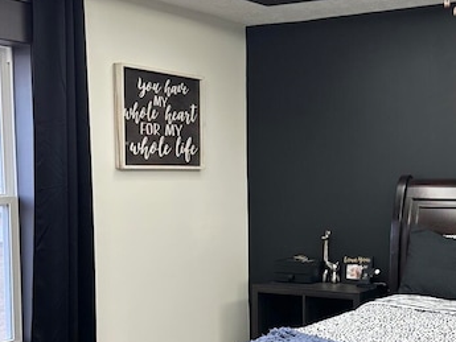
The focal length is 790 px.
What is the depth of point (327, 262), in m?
4.789
